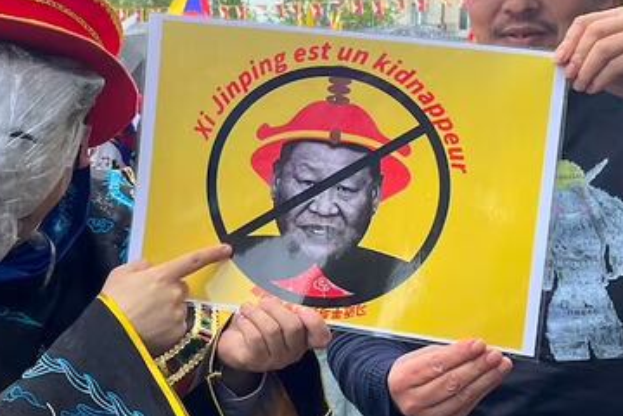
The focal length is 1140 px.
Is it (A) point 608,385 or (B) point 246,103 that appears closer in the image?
(B) point 246,103

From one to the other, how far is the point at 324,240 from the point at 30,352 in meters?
0.43

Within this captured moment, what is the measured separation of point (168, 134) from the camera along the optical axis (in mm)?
1378

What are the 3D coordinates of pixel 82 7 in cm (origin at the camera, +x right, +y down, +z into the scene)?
(-31, -27, 152)

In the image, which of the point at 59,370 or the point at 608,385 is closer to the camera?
the point at 59,370

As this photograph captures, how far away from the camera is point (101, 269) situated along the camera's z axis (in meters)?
1.64

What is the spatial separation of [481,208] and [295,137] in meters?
0.25

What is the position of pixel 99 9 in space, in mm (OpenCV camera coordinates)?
(-292, -272, 1568)

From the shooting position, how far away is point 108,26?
5.23 feet

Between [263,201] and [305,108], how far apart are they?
0.12 m

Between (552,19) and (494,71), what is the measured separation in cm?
45

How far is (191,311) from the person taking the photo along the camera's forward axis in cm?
152

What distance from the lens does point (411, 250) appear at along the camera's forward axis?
55.1 inches

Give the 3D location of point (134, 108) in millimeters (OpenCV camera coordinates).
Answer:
(-256, -143, 1643)

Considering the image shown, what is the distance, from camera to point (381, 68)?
1.39 m

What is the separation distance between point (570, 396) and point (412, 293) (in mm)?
425

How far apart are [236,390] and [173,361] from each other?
0.37 ft

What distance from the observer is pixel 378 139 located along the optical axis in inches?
55.1

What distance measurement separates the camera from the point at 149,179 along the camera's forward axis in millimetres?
1371

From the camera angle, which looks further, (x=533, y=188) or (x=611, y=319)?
(x=611, y=319)

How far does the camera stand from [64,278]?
160 cm
